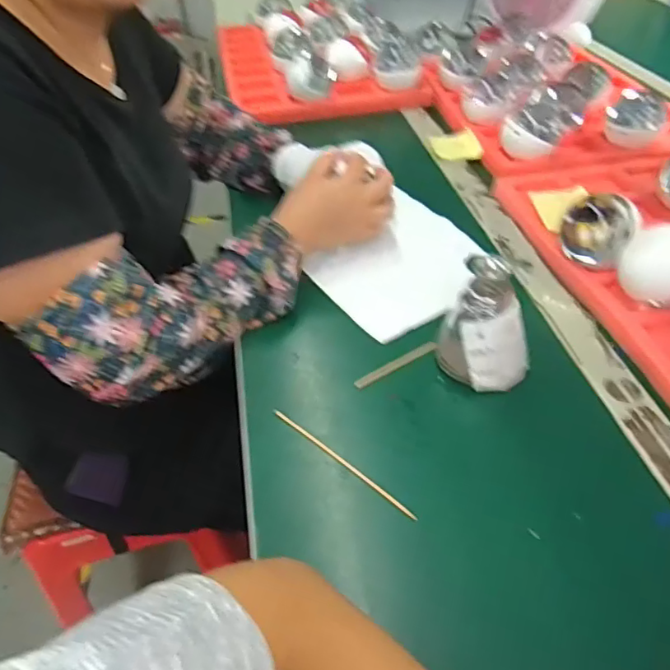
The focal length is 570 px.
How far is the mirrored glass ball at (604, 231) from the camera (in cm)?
58.7
